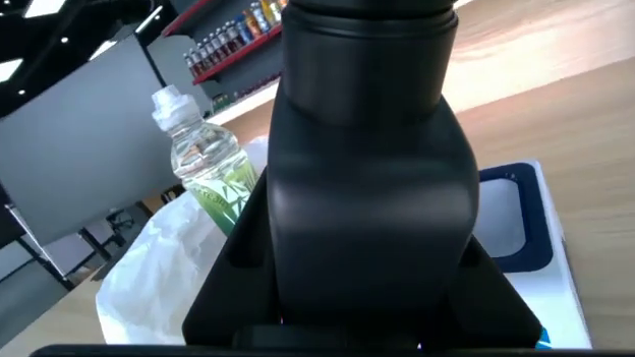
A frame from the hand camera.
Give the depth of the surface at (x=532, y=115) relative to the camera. Approximately 41.7 centimetres.
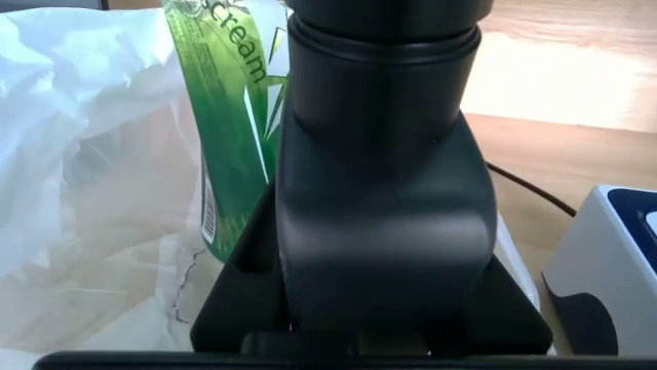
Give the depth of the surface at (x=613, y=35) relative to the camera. Approximately 39.2 centimetres.
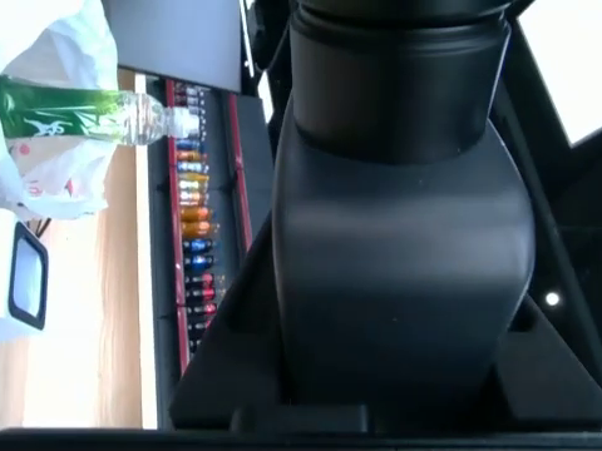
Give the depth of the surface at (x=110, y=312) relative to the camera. Approximately 74.6 centimetres.
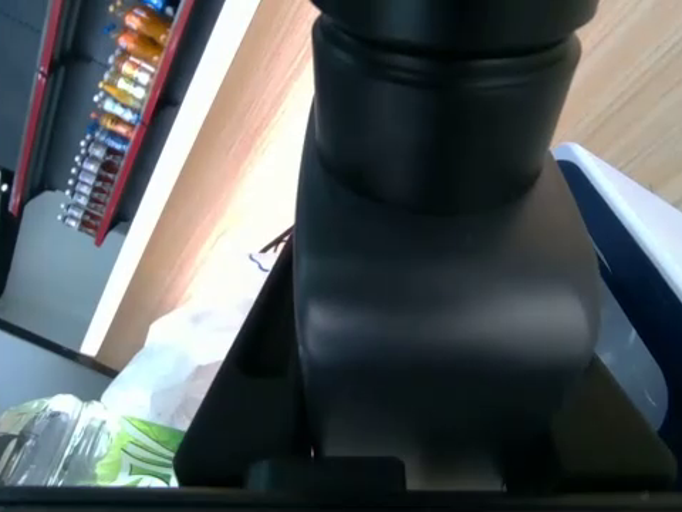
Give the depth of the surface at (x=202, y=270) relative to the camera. Approximately 63.7 centimetres.
